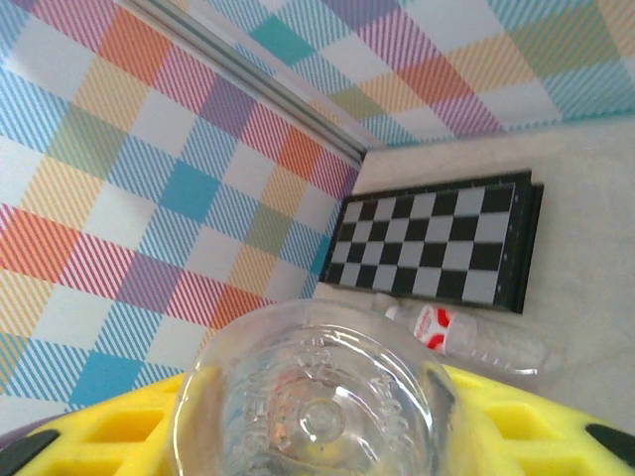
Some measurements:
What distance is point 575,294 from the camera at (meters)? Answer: 0.436 m.
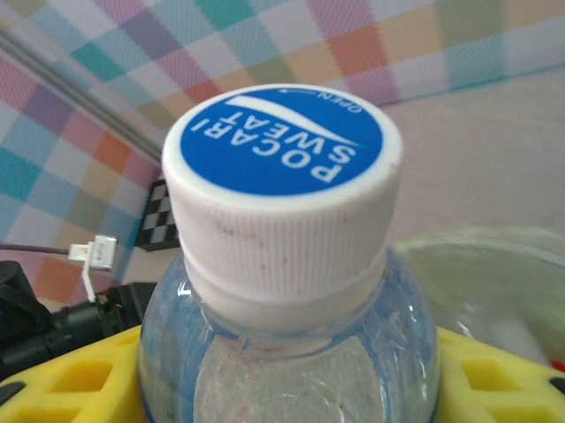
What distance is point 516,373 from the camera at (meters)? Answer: 0.066 m.
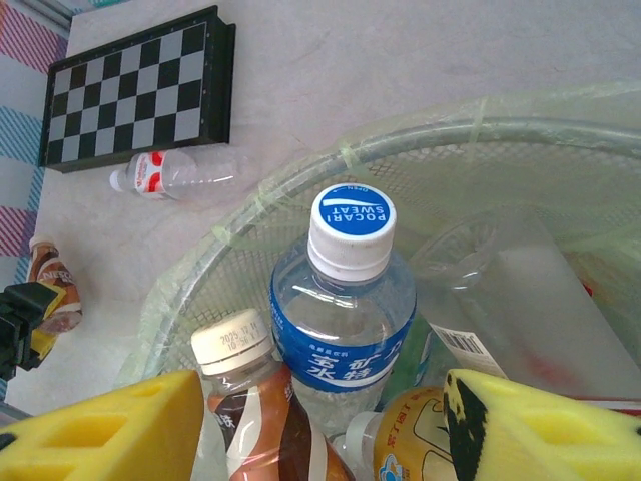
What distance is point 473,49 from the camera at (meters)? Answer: 0.406 m.
